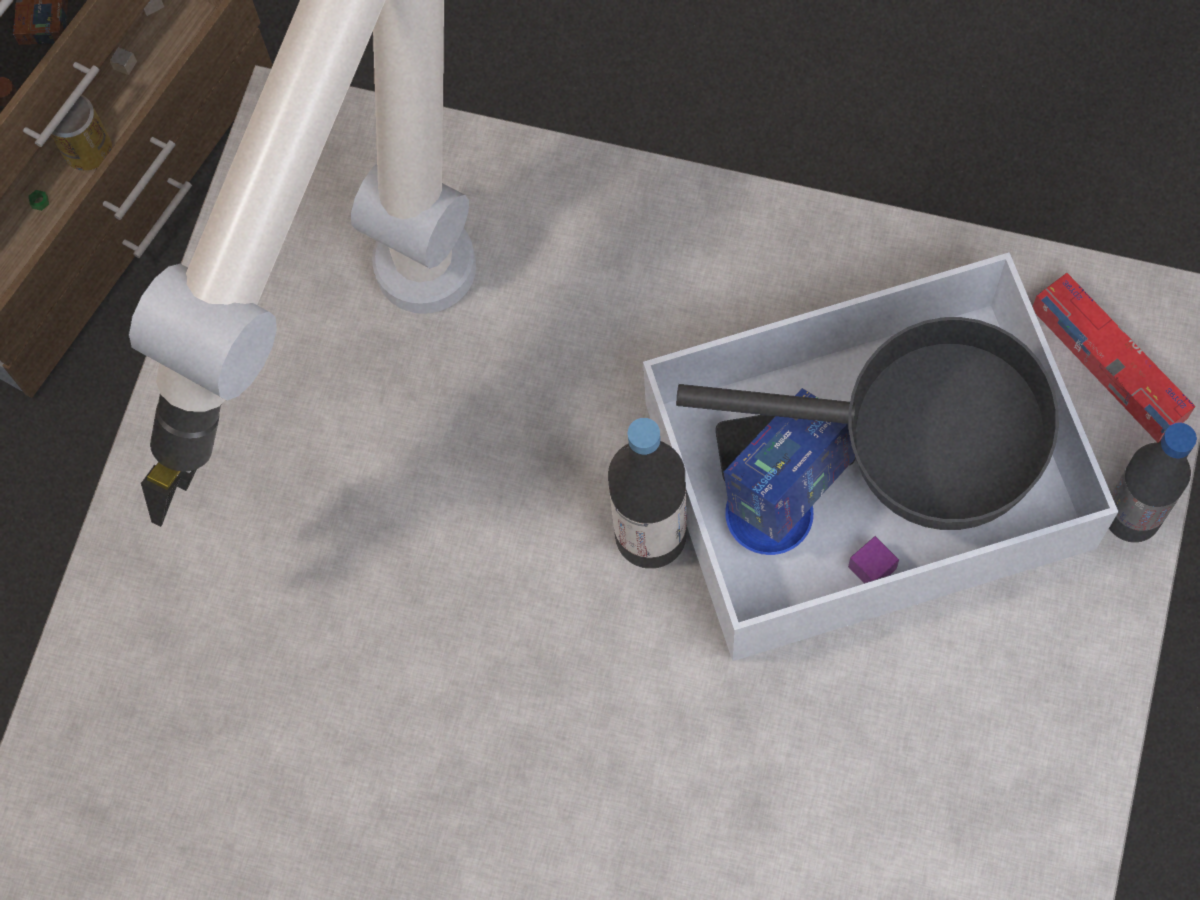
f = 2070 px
Range to the block seen at (873, 561) in meters?
It's about 2.13 m away.

Pixel (1147, 652) — depth in meters?
About 2.12 m from the camera.

From the camera, how far is the box seen at (1112, 356) in meters?
Close to 2.19 m.

Tell me the distance between the camera and the pot seen at (934, 420). In meters, please.
2.10 m or so.

depth of pixel (965, 418)
In meters, please.
Looks like 2.09 m.

How far is pixel (935, 700) from where the picture was taken in meters?
Looks like 2.11 m.

Depth reading at pixel (878, 599) in meters?
Approximately 2.08 m.

What's the camera depth reading for pixel (614, 461) in meters?
Estimated at 2.01 m.

